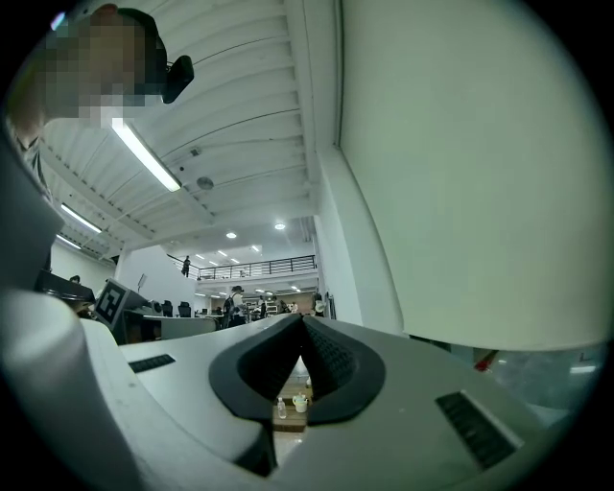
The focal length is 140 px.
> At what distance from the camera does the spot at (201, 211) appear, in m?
2.002 m
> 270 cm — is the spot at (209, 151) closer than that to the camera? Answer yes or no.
yes
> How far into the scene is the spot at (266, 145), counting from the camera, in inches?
51.6 in
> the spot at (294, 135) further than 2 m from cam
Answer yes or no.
no
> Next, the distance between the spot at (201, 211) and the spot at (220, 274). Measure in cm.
255.6 cm
